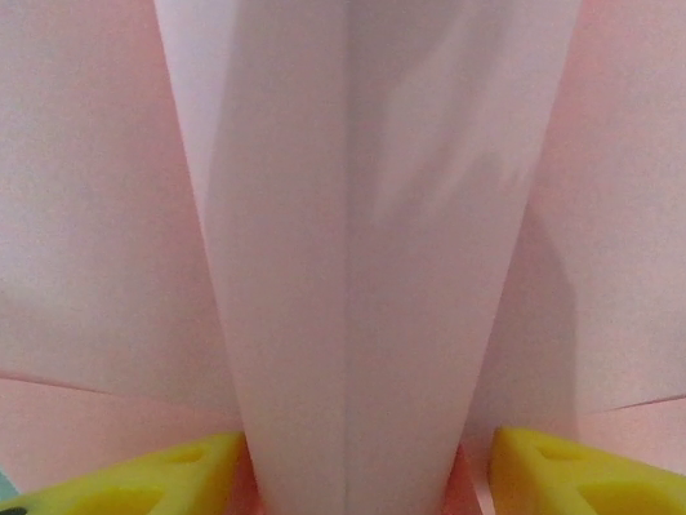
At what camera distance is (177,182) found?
3.26 inches

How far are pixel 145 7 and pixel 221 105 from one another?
0.03 m

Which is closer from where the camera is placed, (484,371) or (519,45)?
(519,45)

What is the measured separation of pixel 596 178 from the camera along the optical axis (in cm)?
8.0

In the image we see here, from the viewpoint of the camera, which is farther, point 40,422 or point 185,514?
point 40,422

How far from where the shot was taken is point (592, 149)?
0.261 ft

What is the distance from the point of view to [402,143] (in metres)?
0.06

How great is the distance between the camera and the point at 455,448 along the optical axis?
82mm

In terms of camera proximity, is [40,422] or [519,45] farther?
[40,422]

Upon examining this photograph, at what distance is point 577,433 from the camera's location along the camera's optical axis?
0.279 ft

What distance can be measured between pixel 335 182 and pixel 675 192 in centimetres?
6.0

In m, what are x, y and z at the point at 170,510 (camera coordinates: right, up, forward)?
(-0.021, -0.032, 0.063)

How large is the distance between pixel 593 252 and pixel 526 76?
0.03 m

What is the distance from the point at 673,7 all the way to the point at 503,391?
67mm

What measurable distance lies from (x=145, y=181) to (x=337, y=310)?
4.1 cm

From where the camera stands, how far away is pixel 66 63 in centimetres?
8.0

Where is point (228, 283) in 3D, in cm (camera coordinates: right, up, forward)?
(-1.6, -0.4, 7.0)

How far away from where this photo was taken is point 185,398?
0.09 meters

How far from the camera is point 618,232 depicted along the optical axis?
82 mm

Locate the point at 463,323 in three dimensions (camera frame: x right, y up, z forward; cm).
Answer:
(1.7, -0.9, 7.1)

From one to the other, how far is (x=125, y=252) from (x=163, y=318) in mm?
12
